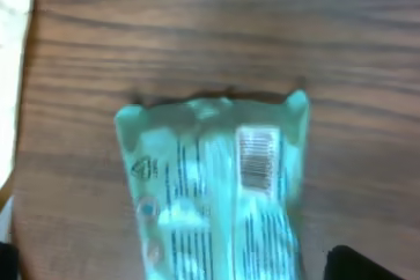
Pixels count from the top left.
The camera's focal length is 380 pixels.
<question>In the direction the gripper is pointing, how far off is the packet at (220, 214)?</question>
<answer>Approx. 0.054m</answer>
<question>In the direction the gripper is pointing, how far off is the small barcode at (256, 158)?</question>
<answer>Approx. 0.057m</answer>
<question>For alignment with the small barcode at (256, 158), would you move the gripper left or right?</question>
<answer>Right</answer>
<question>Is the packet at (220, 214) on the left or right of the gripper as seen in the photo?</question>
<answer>Right</answer>
